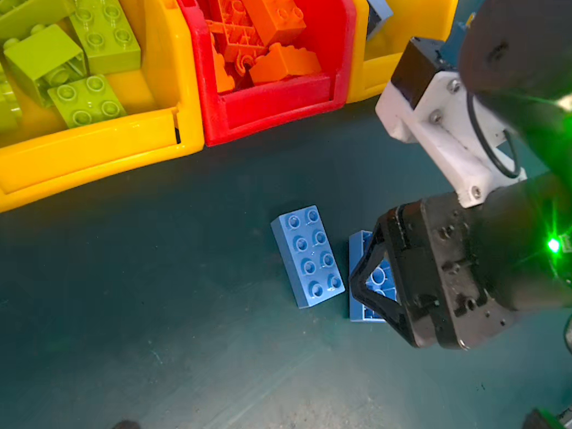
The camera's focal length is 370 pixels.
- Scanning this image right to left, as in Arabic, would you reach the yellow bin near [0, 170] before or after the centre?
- after
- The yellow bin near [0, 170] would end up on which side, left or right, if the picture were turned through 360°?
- left
